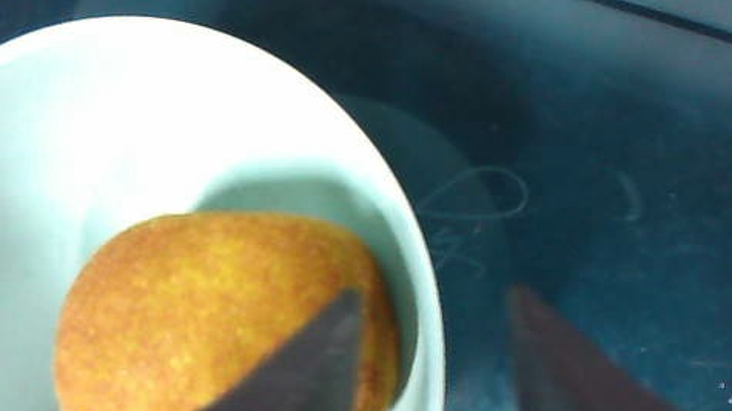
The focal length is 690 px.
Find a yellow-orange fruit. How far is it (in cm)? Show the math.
Pixel: (202, 331)
Edge pixels: (55, 346), (395, 322)
Size in pixels = sqrt((395 - 55)**2 + (346 - 322)**2) = 341 px
Physical size ~ 6.8 cm
Depth = focal length * physical size / size in pixels = 690 * 6.8 / 341 = 13.8 cm
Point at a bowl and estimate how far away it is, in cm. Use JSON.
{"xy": [19, 176], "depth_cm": 15.5}
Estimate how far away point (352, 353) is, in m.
0.110
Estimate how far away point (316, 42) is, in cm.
17.9
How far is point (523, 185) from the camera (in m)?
0.167
